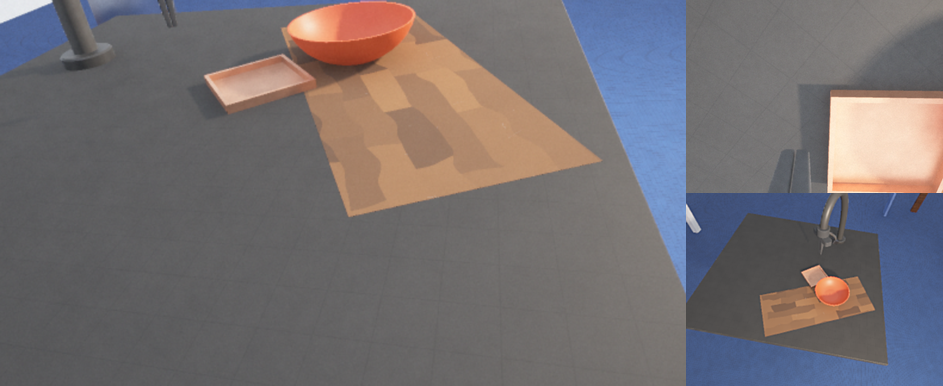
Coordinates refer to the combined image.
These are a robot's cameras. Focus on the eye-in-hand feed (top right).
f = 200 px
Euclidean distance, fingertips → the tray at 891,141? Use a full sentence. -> The straight-line distance between the gripper tips and the tray at 891,141 is 5.5 inches.
